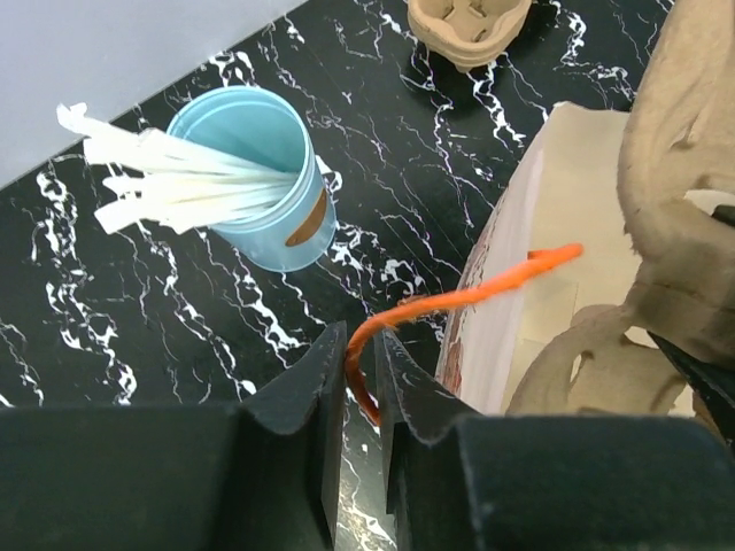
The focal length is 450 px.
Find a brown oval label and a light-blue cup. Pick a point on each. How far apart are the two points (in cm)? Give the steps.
Brown oval label: pixel (309, 223), depth ≈ 36.3 cm
Light-blue cup: pixel (264, 240), depth ≈ 34.5 cm
Difference in the image plane ≈ 3.6 cm
Depth difference = 36.3 − 34.5 = 1.8 cm
Total distance = √(difference in the image plane² + depth difference²) = √(3.6² + 1.8²) = 4.0 cm
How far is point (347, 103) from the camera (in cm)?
48.5
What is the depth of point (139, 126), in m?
0.492
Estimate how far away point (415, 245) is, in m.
0.452
